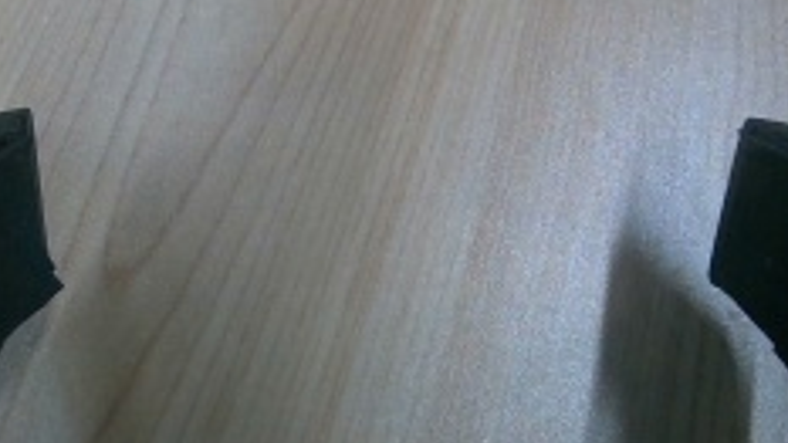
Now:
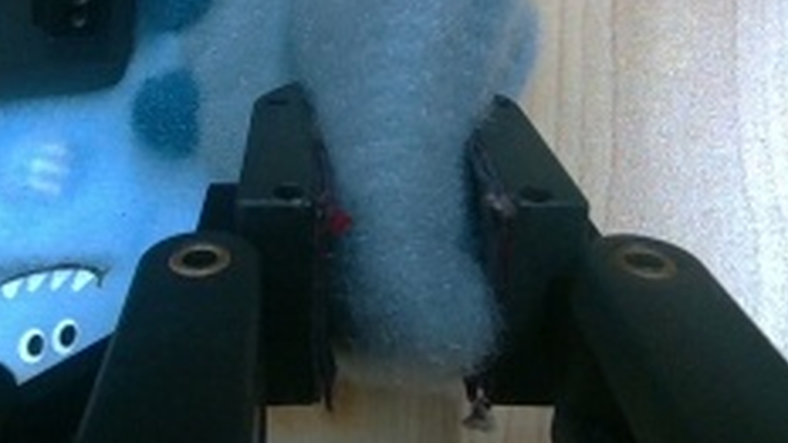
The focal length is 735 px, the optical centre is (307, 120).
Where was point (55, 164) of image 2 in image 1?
out of view
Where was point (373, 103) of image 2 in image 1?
out of view
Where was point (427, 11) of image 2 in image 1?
out of view
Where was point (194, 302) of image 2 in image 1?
on the gripper
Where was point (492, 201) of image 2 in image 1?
on the gripper
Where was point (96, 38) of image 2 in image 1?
out of view
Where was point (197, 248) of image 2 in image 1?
on the gripper
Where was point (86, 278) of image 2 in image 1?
out of view
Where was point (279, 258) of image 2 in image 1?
on the gripper
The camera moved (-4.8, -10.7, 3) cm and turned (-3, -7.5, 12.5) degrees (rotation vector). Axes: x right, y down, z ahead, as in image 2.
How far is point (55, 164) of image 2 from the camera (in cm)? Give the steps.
In image 1: out of view, so can't triangulate
Estimated depth: about 10.5 cm
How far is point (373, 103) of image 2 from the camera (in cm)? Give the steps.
In image 1: out of view, so can't triangulate
Estimated depth: about 8.6 cm
